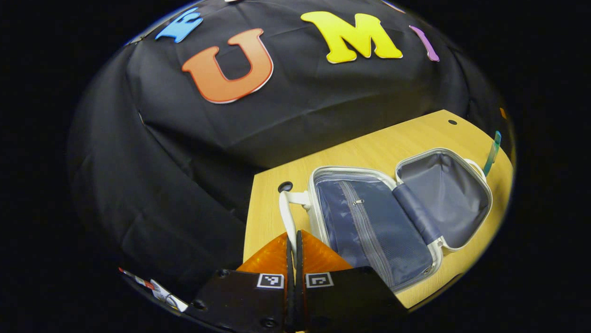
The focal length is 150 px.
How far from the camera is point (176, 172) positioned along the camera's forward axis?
0.402 meters

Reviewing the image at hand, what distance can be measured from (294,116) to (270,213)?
33.3 cm

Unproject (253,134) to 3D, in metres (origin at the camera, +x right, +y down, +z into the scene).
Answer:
(-0.132, -0.114, 0.451)

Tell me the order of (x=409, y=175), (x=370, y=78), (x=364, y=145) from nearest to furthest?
1. (x=409, y=175)
2. (x=370, y=78)
3. (x=364, y=145)

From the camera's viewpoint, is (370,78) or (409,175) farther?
(370,78)

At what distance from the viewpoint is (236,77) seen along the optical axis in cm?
33.7

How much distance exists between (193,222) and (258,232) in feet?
0.849

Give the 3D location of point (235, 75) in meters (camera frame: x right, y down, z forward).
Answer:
(-0.176, -0.302, 0.333)

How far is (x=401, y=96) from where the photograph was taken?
403mm

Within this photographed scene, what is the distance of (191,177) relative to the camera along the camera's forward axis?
0.461 meters

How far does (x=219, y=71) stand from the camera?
1.032 ft

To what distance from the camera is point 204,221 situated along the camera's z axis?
17.11 inches

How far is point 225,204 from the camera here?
22.71 inches

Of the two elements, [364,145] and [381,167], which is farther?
[364,145]

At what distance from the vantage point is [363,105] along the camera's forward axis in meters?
0.426

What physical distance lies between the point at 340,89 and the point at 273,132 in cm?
26.6

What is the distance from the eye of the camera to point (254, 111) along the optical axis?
1.342 feet

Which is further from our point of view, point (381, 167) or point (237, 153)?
point (237, 153)

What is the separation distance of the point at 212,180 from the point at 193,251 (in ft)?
1.065

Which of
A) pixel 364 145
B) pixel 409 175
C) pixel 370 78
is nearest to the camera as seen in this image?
pixel 409 175

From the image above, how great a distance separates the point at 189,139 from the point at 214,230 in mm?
386

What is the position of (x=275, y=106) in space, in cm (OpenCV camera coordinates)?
(-6.0, -20.1, 40.9)

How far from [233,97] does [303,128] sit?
9.78 inches
